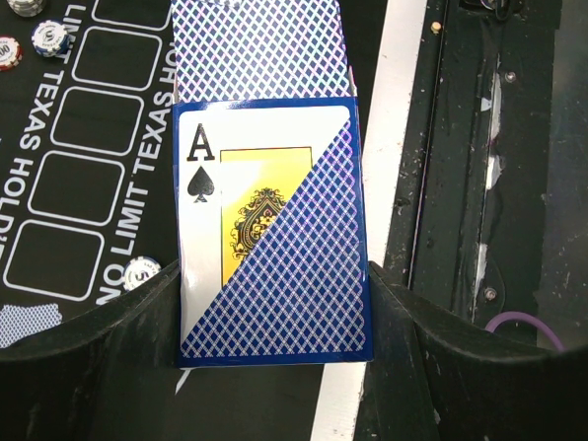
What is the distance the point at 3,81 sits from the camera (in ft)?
1.45

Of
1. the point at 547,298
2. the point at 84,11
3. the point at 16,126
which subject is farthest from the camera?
the point at 84,11

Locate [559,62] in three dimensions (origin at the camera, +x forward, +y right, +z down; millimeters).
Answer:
(429, 299, -177)

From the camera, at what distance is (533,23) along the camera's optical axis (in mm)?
440

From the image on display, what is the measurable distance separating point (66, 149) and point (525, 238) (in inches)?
19.53

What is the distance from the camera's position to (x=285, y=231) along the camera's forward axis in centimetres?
12.7

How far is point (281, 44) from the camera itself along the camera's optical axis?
14.4 centimetres

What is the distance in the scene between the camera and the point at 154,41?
0.45 m

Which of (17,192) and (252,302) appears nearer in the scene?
(252,302)

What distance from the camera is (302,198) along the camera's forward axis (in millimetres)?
129

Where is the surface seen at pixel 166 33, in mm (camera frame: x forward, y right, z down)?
(449, -149, -219)

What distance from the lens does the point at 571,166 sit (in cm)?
40.4

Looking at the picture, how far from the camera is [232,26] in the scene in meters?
0.15

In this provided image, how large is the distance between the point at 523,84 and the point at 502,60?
0.04 metres

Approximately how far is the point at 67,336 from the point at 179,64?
0.11m

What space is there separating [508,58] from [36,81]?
0.54m

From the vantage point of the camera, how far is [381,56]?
0.44 m

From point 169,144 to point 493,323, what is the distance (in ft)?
1.24

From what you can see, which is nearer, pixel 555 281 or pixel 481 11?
pixel 555 281

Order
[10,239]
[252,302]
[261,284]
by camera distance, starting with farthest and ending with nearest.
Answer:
[10,239] > [261,284] > [252,302]

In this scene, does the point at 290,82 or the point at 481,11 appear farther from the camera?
the point at 481,11

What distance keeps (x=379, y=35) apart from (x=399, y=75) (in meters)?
0.06

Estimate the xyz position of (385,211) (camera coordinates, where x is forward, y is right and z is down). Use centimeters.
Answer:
(40.0, 9.4, -0.9)
